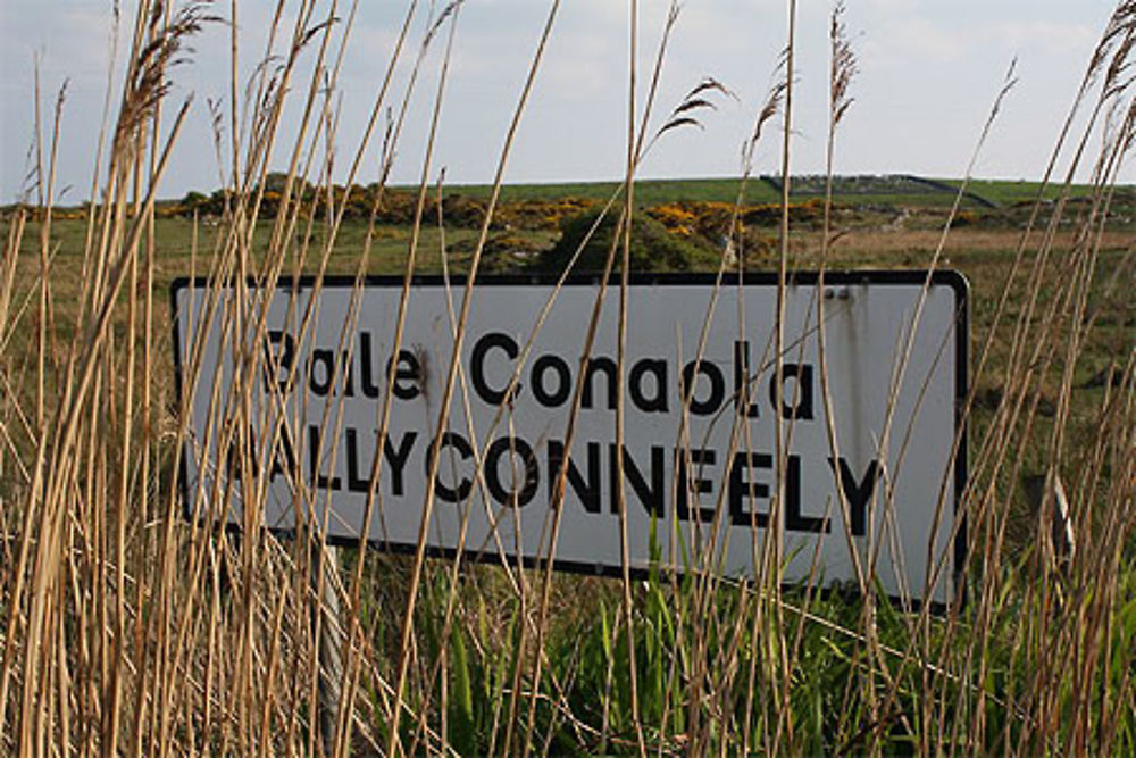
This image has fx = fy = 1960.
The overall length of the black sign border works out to 1.4 m.
